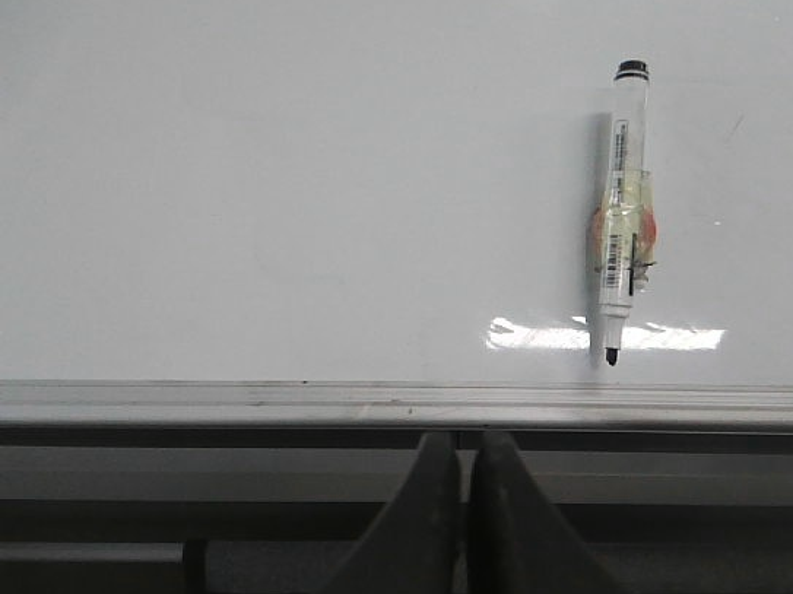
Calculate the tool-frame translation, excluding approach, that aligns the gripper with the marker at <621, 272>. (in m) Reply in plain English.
In the end effector's frame, pointing the fingers straight at the marker at <621, 272> calls for a shift of 0.069 meters to the right and 0.034 meters down.
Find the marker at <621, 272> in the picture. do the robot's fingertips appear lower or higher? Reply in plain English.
In the picture, the robot's fingertips appear lower than the marker at <621, 272>.
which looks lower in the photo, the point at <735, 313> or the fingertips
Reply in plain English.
The fingertips are lower in the photo.
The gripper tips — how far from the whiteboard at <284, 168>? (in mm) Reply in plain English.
Distance from the claw tips to the whiteboard at <284, 168> is estimated at 252 millimeters.
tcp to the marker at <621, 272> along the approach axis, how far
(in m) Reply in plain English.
To be level with the marker at <621, 272>, the gripper must still advance 0.193 meters.
